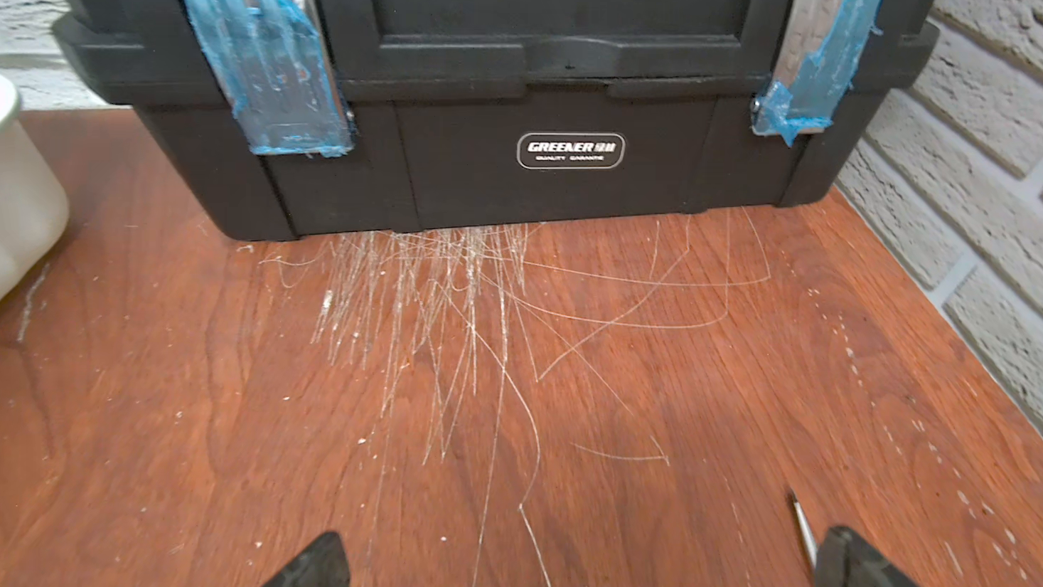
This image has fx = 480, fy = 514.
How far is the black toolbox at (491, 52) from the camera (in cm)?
21.3
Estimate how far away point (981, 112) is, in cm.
30.4
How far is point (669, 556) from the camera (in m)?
0.184
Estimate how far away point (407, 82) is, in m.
0.206
